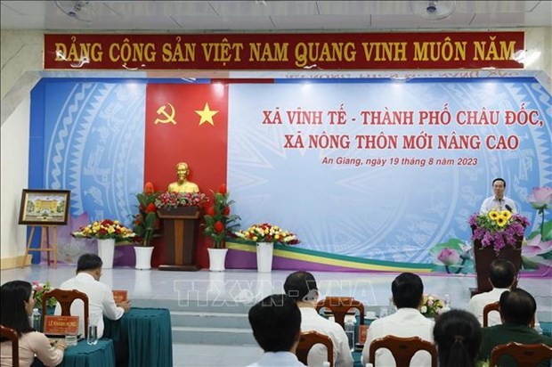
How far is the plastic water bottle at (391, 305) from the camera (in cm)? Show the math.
Endpoints: (391, 296), (389, 314)
Real size ≈ 12.0 cm
Size in the image = √((391 - 389)² + (314 - 296)²) = 18 px
Focal length ≈ 650 px
Depth = focal length × real size / size in the image = 650 × 12.0 / 18 = 433.3 cm
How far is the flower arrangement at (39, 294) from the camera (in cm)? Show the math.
Endpoints: (35, 281), (40, 308)
Real size ≈ 19.3 cm
Size in the image = √((40 - 35)² + (308 - 281)²) = 27 px
Depth = focal length × real size / size in the image = 650 × 19.3 / 27 = 464.6 cm
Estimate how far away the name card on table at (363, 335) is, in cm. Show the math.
Endpoints: (364, 324), (360, 343)
Real size ≈ 10.8 cm
Size in the image = √((364 - 360)² + (343 - 324)²) = 19 px
Depth = focal length × real size / size in the image = 650 × 10.8 / 19 = 369.5 cm
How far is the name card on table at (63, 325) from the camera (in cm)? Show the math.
Endpoints: (43, 325), (78, 325)
Real size ≈ 19.9 cm
Size in the image = 78 - 43 = 35 px
Depth = focal length × real size / size in the image = 650 × 19.9 / 35 = 369.6 cm
